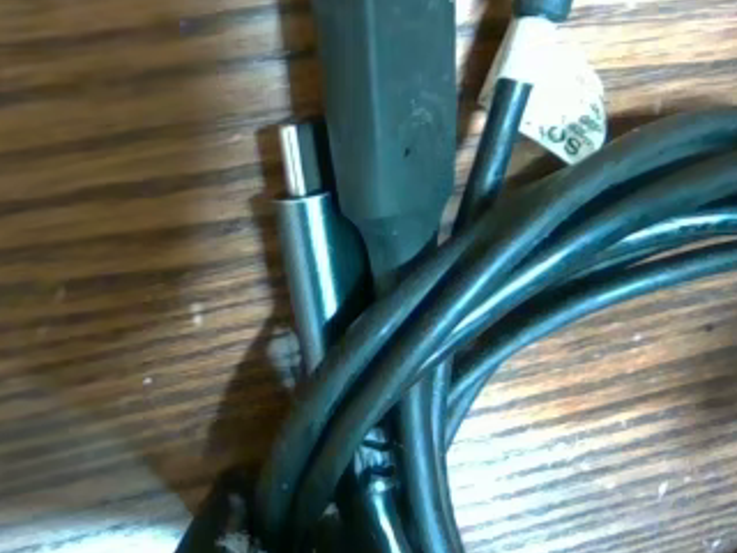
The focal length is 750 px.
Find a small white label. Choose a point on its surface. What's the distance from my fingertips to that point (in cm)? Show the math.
Where the fingertips would meet: at (285, 511), depth ≈ 9.5 cm
Small white label: at (563, 120), depth ≈ 8.4 cm
Ahead = object depth - fingertip depth = 8.4 - 9.5 = -1.1 cm
Right of the fingertips ≈ 3.1 cm
Down from the fingertips ≈ -4.8 cm
Total distance = sqrt(ahead^2 + right^2 + down^2) = sqrt((-1.1)^2 + 3.1^2 + (-4.8)^2) = 5.8 cm
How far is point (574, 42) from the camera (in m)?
0.085
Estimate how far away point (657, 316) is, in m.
0.101
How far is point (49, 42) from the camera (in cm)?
7.3
